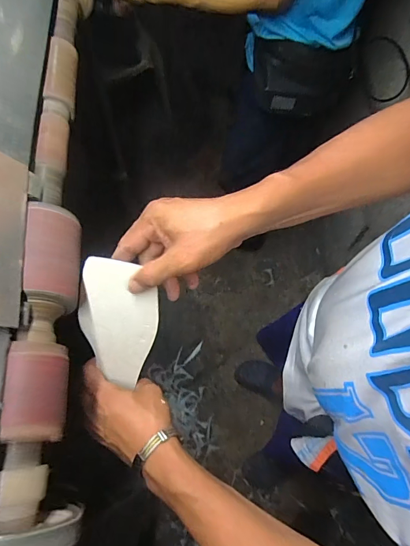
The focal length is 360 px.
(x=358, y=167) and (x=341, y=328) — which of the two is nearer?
(x=358, y=167)

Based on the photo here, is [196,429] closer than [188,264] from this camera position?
No

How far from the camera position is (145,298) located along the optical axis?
39.3 cm

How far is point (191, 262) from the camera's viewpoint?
13.54 inches

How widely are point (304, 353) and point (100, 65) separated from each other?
141.2 centimetres

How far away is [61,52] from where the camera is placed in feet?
1.484

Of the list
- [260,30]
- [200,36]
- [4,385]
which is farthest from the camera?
[200,36]

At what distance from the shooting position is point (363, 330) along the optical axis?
364mm

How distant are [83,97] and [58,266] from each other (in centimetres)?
120.5

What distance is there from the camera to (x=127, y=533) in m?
1.216

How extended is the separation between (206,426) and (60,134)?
1.213m

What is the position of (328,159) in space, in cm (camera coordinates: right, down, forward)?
(12.2, -11.3, 35.9)

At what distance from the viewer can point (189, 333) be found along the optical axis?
147.6 cm

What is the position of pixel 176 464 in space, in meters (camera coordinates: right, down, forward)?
(-0.028, 0.191, 0.362)

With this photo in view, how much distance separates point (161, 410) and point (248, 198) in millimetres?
255

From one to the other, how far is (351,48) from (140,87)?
106.3 cm

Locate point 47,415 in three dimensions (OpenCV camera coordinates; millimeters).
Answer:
(-124, 112, 285)

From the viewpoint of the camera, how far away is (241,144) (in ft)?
3.419

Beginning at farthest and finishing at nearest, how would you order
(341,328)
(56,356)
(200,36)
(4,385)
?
(200,36) > (341,328) > (56,356) > (4,385)

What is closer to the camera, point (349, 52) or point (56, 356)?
point (56, 356)

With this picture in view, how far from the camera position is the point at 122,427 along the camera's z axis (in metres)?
0.393

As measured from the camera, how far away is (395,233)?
0.358 metres

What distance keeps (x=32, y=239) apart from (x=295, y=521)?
1.348 metres
